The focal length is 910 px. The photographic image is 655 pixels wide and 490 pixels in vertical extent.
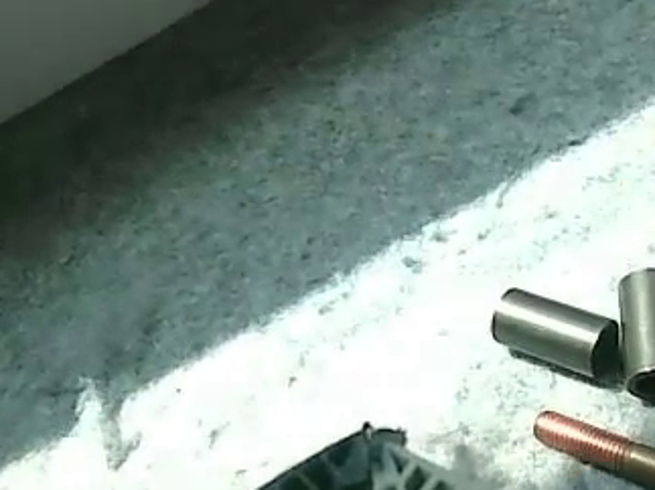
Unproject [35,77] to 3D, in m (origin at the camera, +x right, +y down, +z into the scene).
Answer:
(-0.139, -0.080, 0.465)

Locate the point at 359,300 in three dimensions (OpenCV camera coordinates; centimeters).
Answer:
(1.1, 1.9, 31.0)

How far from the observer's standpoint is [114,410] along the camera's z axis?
1.070ft

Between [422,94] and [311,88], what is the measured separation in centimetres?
5.4

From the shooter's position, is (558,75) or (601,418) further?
(558,75)

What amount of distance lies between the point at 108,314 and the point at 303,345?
8.9 centimetres

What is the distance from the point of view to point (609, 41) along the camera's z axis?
0.335m

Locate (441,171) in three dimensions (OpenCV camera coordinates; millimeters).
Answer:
(41, -27, 330)

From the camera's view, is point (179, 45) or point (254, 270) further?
point (179, 45)

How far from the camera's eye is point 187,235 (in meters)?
0.366

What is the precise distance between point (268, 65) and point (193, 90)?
0.037 metres

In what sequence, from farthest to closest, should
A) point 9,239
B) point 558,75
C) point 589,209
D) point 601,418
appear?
point 9,239 > point 558,75 > point 589,209 > point 601,418

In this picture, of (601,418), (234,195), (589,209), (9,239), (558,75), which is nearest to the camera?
(601,418)

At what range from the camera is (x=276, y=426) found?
0.293 m

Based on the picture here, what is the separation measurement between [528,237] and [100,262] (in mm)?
176

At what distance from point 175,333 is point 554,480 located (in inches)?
6.03

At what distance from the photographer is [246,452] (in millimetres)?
291

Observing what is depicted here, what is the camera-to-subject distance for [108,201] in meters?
0.400

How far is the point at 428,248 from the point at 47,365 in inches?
5.98

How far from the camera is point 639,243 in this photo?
27.7cm

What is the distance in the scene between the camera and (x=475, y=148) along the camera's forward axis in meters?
0.330

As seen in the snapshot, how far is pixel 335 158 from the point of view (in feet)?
1.173

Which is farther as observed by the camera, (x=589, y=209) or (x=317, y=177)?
(x=317, y=177)
